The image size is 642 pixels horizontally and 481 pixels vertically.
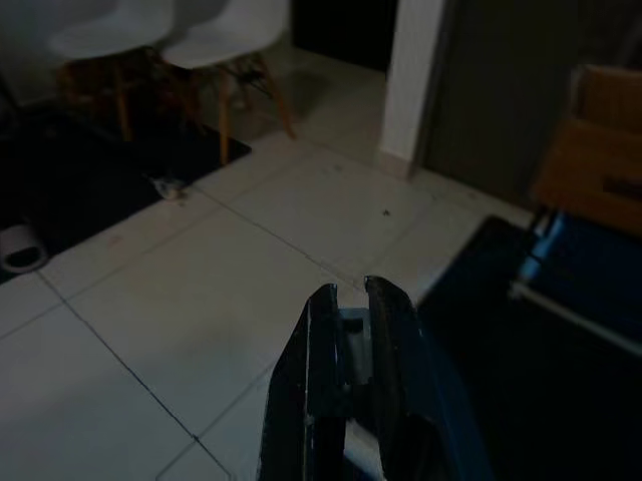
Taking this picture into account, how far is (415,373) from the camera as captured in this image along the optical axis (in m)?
0.072

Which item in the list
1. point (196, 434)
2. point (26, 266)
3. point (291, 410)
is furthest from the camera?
point (26, 266)

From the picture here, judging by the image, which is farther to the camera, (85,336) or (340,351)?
(85,336)

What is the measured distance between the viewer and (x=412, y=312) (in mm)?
89

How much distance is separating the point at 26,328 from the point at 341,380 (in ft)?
4.068

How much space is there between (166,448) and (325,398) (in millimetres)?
936

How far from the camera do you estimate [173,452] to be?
838mm

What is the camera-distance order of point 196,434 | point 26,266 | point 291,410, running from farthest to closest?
1. point 26,266
2. point 196,434
3. point 291,410

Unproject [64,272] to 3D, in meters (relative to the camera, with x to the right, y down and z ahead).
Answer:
(-0.735, 0.109, 1.167)

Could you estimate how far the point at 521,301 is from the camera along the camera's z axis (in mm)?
1098

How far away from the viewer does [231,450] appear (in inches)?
33.12

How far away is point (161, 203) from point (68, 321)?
486mm

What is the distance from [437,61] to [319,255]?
2.447 ft

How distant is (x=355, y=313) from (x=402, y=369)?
0.079 feet

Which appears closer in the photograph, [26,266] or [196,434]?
[196,434]

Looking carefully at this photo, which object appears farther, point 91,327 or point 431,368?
point 91,327

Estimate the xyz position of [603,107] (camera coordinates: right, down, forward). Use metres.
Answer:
(0.623, -0.279, 0.904)

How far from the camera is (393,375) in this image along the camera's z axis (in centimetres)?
7.2

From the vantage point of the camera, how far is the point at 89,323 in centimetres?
104.1

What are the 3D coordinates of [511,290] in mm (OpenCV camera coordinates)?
(523, 155, 1128)

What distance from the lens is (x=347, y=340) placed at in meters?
0.088

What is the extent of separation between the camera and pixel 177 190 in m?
1.398
